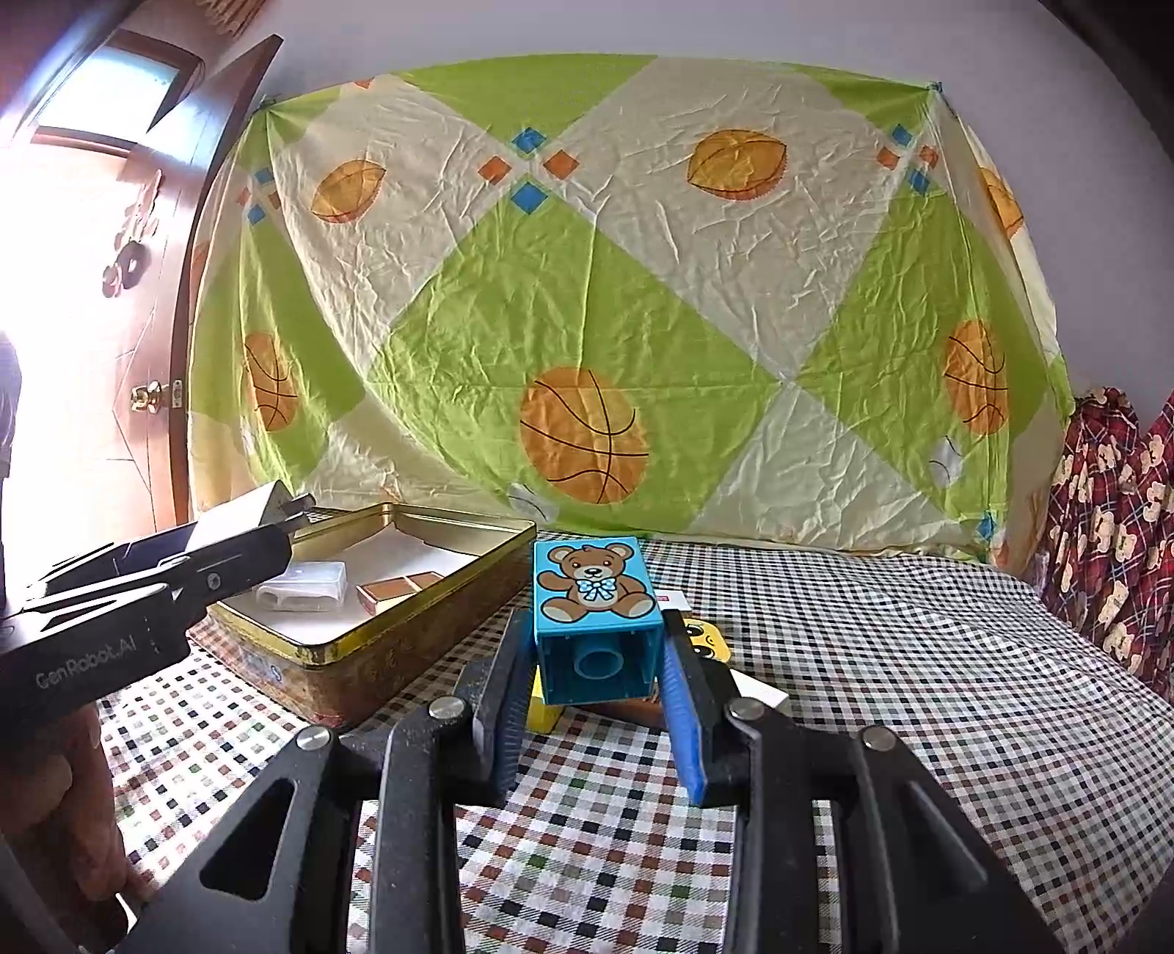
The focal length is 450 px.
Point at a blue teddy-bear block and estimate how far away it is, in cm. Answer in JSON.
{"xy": [595, 617], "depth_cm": 10.6}
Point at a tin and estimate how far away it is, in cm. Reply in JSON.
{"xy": [353, 661], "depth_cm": 19.5}
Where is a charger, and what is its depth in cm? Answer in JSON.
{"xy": [243, 514], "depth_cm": 13.7}
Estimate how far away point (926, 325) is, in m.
0.434
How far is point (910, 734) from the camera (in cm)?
18.8
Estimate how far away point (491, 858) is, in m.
0.129
